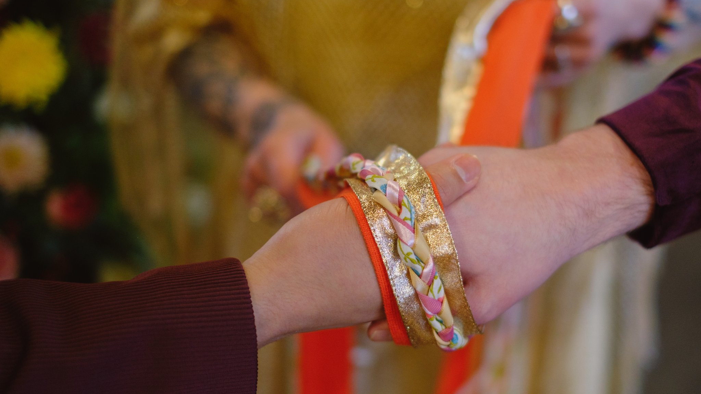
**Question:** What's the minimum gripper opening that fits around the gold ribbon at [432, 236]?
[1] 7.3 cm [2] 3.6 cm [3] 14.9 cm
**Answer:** [2]

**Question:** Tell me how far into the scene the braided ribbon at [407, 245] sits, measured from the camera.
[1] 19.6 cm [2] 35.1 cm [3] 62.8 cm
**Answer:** [2]

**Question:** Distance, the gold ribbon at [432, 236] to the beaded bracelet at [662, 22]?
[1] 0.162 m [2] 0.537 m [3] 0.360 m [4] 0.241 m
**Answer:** [3]

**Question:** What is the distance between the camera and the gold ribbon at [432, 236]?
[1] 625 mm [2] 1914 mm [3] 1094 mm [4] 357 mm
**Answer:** [4]

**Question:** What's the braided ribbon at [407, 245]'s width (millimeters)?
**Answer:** 14 mm

